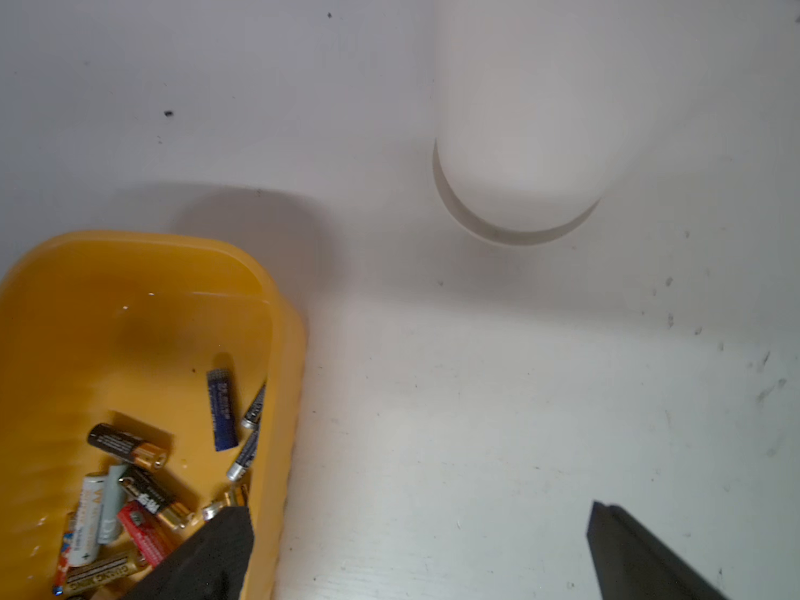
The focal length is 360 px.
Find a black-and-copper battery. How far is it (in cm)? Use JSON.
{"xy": [118, 443], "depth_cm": 22.6}
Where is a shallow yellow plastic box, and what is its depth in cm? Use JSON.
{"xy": [118, 313], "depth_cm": 24.8}
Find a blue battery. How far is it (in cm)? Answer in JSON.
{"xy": [218, 378], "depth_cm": 23.4}
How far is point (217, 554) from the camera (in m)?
0.082
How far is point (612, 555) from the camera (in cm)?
8.5
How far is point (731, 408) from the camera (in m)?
0.224
